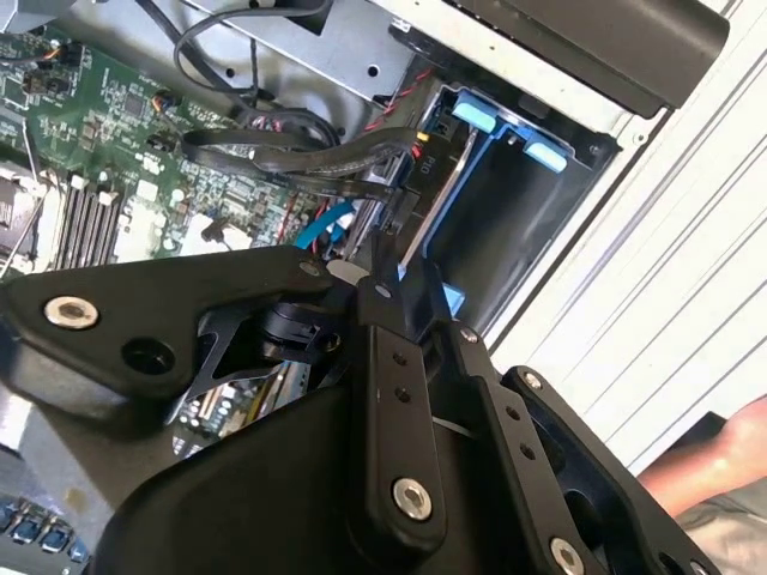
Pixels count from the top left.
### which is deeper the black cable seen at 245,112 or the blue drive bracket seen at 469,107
black cable

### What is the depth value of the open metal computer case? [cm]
17.5

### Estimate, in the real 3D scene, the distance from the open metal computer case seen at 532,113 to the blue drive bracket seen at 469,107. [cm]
2.4

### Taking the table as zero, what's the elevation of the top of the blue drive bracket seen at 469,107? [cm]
14.8

